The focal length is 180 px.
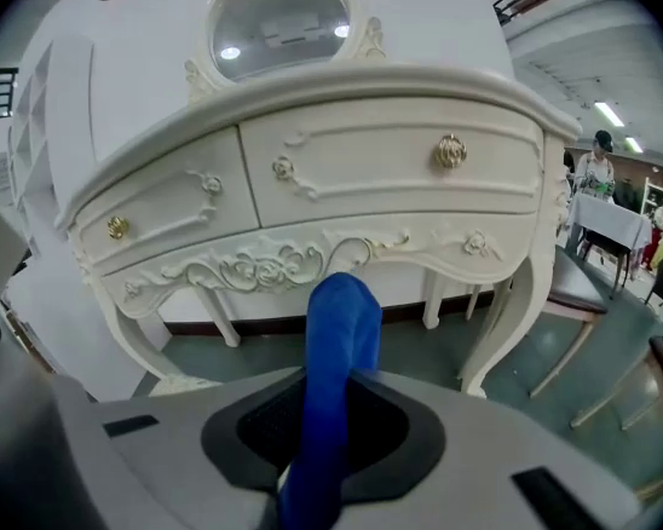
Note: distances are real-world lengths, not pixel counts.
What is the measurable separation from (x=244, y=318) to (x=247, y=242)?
0.734 metres

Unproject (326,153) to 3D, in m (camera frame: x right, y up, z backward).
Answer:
(-0.005, 0.109, -0.163)

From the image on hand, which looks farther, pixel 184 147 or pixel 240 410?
pixel 184 147

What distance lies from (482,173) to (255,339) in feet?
3.136

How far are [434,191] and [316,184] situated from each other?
0.121 m

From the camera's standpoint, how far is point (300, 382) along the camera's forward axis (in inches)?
3.27

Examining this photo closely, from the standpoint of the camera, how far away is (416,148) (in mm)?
151

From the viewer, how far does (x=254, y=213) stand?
193mm

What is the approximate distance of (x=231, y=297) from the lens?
74.4 cm

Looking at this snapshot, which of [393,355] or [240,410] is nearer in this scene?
[240,410]

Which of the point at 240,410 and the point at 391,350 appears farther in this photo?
the point at 391,350

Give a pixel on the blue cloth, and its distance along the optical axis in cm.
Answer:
(334, 359), 9.3 cm

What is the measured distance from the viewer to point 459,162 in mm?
145

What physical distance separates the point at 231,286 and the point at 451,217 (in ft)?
0.909

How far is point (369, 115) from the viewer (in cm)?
14.3

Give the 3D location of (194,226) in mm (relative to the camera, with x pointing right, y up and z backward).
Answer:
(-168, 49, -190)

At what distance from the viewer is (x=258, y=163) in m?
0.168

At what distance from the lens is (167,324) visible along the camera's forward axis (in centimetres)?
82.0
